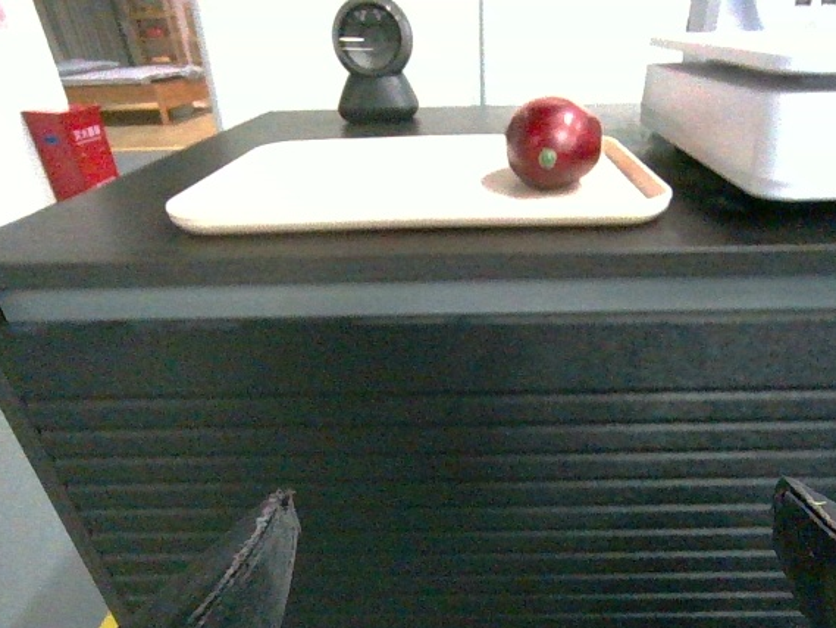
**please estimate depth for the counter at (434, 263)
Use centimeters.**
31.5cm

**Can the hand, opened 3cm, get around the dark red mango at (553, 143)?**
Nope

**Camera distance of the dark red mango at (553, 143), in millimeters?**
366mm

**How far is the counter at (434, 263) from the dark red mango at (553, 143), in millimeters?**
120mm

